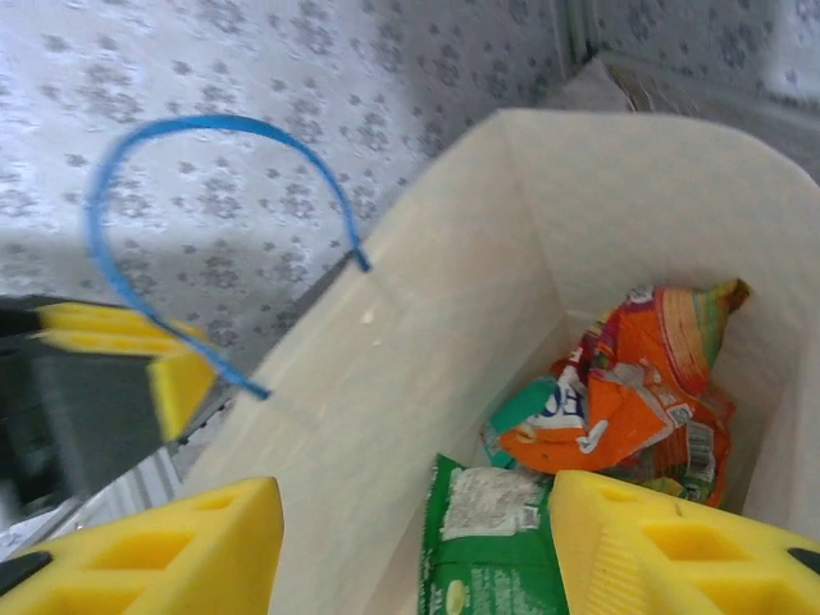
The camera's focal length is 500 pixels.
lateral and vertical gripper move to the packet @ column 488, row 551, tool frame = 43 mm to the right, then 174 mm down
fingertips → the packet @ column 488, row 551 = 220 mm
